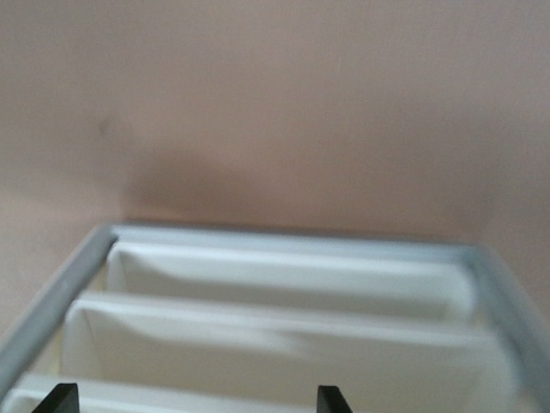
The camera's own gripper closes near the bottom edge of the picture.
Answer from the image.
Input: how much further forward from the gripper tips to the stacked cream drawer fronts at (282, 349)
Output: 8.1 cm
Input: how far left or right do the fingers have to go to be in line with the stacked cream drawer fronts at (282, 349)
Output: right by 4.6 cm
